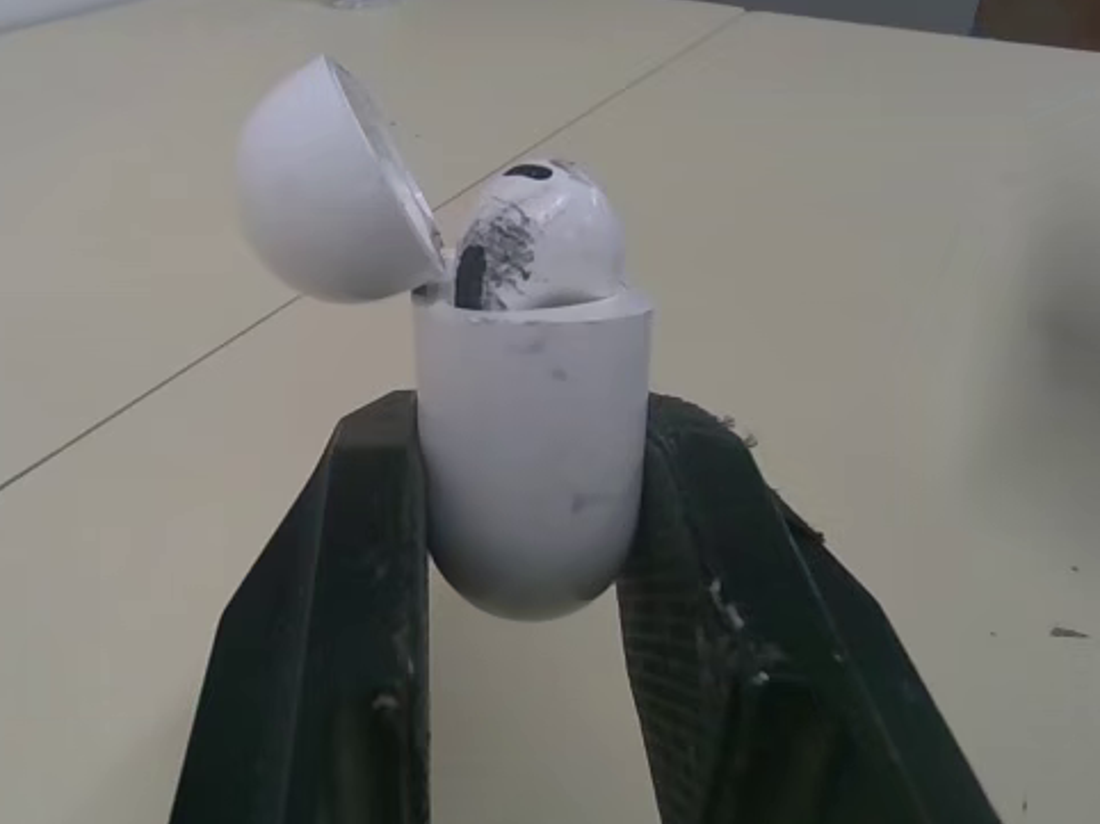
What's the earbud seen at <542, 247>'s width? approx. 1.3 centimetres
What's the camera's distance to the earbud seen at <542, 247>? approx. 7.2 centimetres
